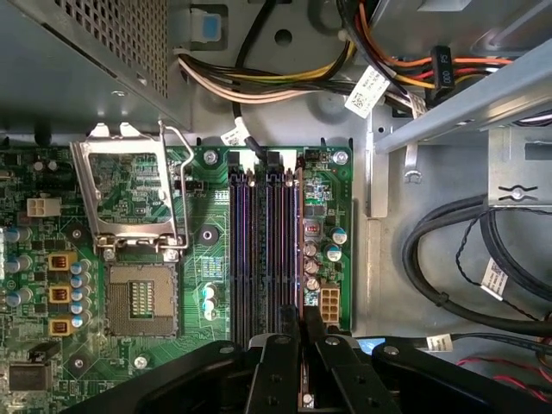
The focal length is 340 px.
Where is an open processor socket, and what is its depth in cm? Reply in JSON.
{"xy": [142, 297], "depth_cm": 19.2}
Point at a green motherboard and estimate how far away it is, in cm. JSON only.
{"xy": [130, 198], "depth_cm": 19.1}
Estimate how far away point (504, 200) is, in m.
0.15
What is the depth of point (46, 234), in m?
0.19
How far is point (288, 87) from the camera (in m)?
0.19
